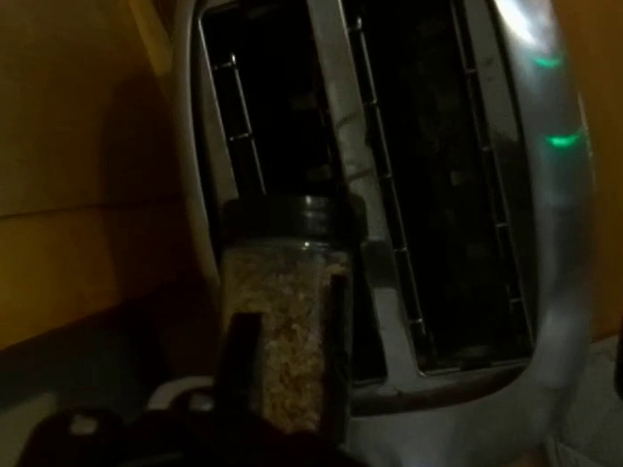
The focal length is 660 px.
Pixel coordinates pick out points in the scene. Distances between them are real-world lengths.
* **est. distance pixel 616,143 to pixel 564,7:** 8.0 cm.
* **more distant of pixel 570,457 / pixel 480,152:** Pixel 570,457.
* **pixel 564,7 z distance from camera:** 36.5 cm.
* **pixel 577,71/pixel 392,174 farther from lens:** Pixel 577,71.
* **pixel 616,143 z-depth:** 36.4 cm.
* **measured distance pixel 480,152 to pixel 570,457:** 23.9 cm.
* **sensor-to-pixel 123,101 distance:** 34.4 cm.
